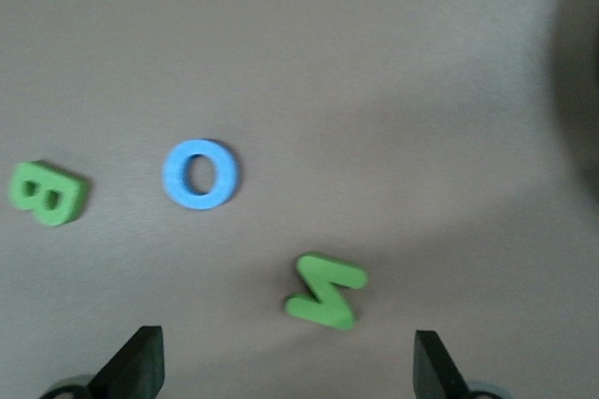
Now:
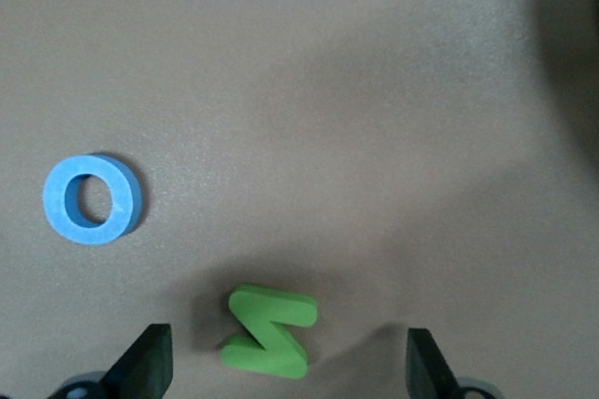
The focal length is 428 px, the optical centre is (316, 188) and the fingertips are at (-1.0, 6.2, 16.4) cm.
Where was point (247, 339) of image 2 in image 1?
[308, 295]
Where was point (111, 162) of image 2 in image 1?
[219, 147]
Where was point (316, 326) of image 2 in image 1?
[364, 289]
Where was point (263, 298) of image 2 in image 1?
[325, 263]
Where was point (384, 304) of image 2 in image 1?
[419, 280]
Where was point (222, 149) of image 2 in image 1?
[304, 148]
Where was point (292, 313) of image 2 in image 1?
[346, 277]
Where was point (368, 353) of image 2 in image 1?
[403, 316]
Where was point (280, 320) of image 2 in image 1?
[336, 281]
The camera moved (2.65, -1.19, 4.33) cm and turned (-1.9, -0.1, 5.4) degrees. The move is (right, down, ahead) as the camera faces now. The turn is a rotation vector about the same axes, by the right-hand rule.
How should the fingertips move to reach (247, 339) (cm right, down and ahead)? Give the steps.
Same point in image 1: (308, 295)
Lens distortion: small
Without the rotation = (308, 295) rotated by (1.9, 0.1, -5.4) degrees = (318, 280)
Disparity in x = 318 - 247 = 71 px
Pixels from centre = 318 - 316 = 2 px
Depth = (focal length × move right - pixels from centre × move ahead) / disparity = (428 × 2.65 - 2 × 4.33) / 71 = (1134.2 - 8.66) / 71 = 1125.54 / 71 = 15.9 cm
Right of the camera = (x - centre x) × depth / focal length = (247 - 316) × 15.9 / 428 = -2.6 cm
Down from the camera = (y - centre y) × depth / focal length = (339 - 188) × 15.9 / 428 = 5.6 cm
Offset = (right, down, depth) - fingertips = (-2.6, 5.6, 15.9) - (-1.0, 6.2, 16.4) = (-1.6, -0.6, -0.5) cm
Between the fingers? yes
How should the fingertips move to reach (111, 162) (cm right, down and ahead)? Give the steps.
Same point in image 1: (219, 147)
Lens distortion: small
Without the rotation = (219, 147) rotated by (1.9, 0.1, -5.4) degrees = (215, 142)
Disparity in x = 215 - 111 = 104 px
Pixels from centre = 215 - 316 = -101 px
Depth = (focal length × move right - pixels from centre × move ahead) / disparity = (428 × 2.65 - (-101) × 4.33) / 104 = (1134.2 - (-437.33)) / 104 = 1571.53 / 104 = 15.1 cm
Right of the camera = (x - centre x) × depth / focal length = (111 - 316) × 15.1 / 428 = -7.2 cm
Down from the camera = (y - centre y) × depth / focal length = (162 - 188) × 15.1 / 428 = -0.9 cm
Offset = (right, down, depth) - fingertips = (-7.2, -0.9, 15.1) - (-1.0, 6.2, 16.4) = (-6.2, -7.1, -1.3) cm
Between the fingers? no
